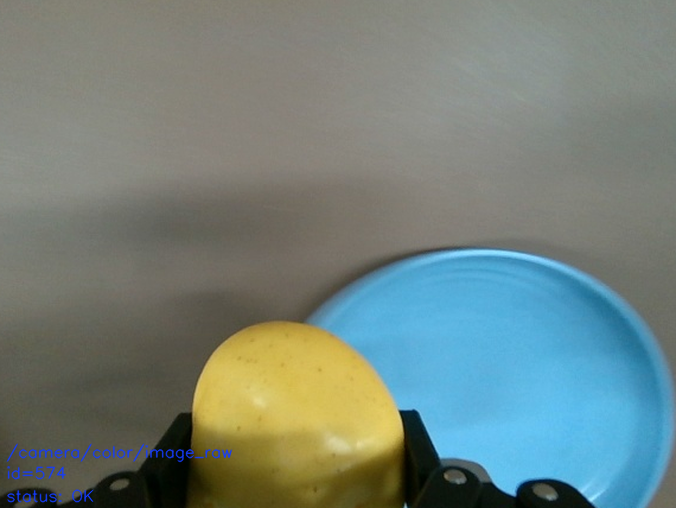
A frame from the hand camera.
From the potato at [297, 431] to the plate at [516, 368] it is 5.6 inches.
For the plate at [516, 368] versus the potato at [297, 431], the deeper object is the plate.
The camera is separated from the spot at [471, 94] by 8.3 inches.
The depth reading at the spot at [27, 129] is 8.6 inches.
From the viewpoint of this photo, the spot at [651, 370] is 8.7 inches away.
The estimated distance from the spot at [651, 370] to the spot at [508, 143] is 5.1 inches.
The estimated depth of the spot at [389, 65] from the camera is 8.3 inches.
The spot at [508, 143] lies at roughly 8.5 inches from the camera.
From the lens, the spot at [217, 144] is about 8.6 inches away.
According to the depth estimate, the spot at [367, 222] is 8.8 inches from the camera.
